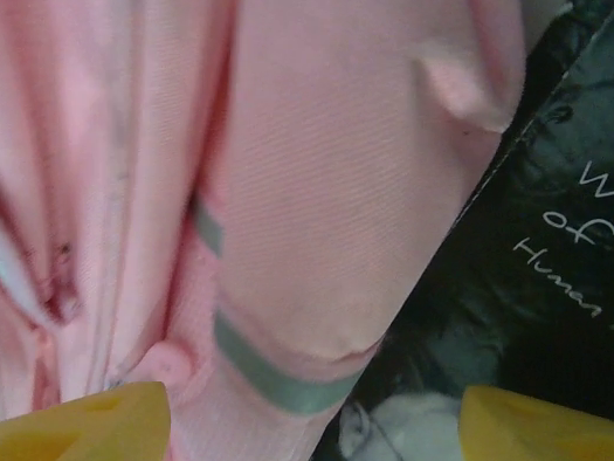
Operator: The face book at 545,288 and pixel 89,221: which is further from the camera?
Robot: pixel 89,221
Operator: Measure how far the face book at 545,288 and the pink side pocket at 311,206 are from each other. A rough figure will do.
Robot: 0.05 m
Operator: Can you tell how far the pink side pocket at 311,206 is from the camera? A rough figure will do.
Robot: 0.07 m
